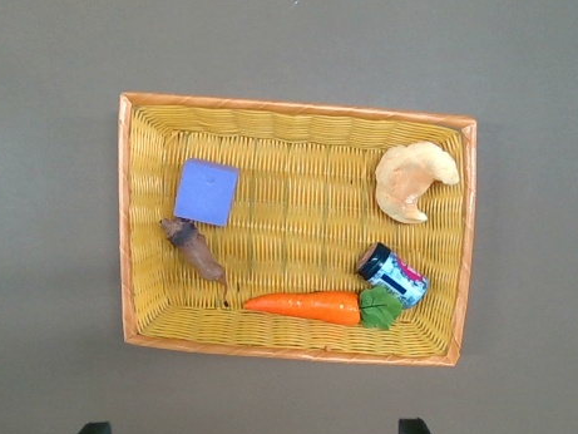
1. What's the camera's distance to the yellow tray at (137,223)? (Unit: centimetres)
Roughly 55.1 centimetres
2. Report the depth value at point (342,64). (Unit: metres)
Roughly 0.595 metres
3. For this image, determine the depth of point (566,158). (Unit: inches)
Roughly 23.7 inches
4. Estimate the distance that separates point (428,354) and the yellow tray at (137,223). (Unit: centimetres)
Roughly 36.9 centimetres
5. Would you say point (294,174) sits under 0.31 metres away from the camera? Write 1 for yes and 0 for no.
0
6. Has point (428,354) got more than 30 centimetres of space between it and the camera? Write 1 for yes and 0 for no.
1
